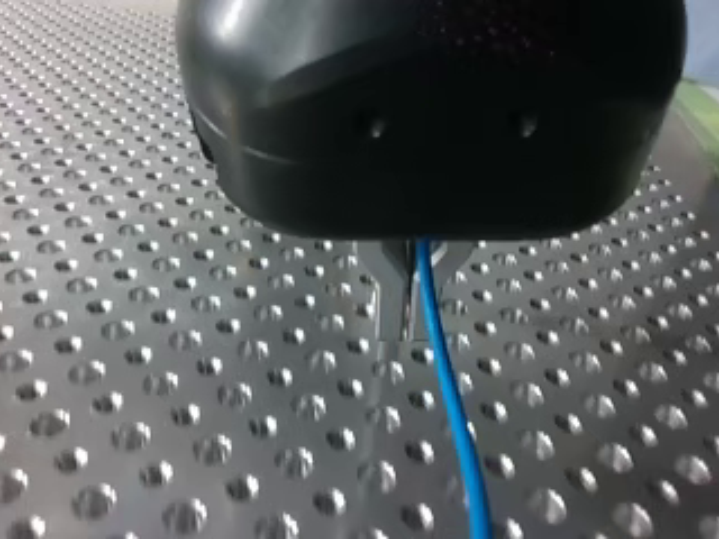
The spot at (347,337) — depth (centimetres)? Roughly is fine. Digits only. 21
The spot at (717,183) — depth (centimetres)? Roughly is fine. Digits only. 36
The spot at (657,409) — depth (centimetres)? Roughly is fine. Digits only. 19
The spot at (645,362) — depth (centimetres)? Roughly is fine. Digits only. 21
